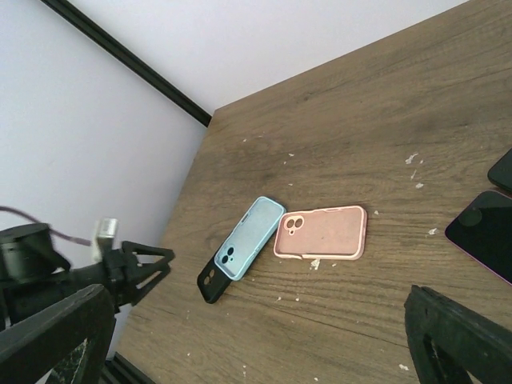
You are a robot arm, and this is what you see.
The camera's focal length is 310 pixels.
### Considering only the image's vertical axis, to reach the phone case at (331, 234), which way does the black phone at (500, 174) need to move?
Down

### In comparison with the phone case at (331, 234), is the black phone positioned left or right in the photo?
Right

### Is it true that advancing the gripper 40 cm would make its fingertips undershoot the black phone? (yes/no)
No

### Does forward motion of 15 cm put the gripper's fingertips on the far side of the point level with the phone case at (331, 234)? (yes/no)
No

